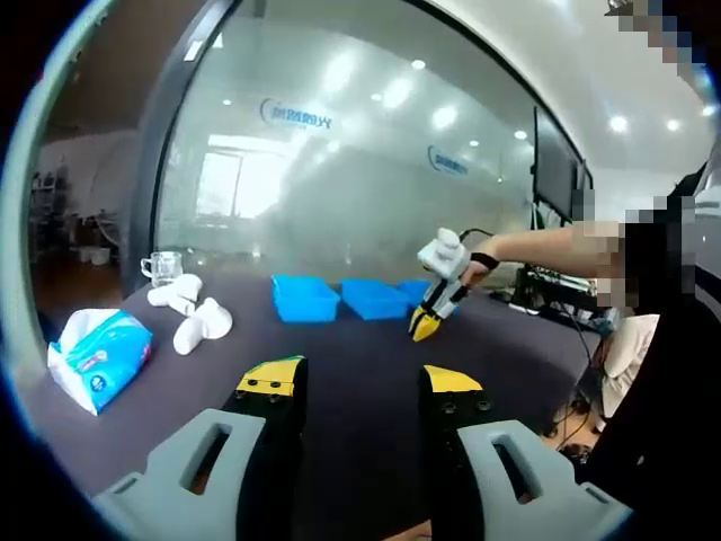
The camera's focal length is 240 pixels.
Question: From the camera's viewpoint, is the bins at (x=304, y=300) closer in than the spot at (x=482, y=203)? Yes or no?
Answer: Yes.

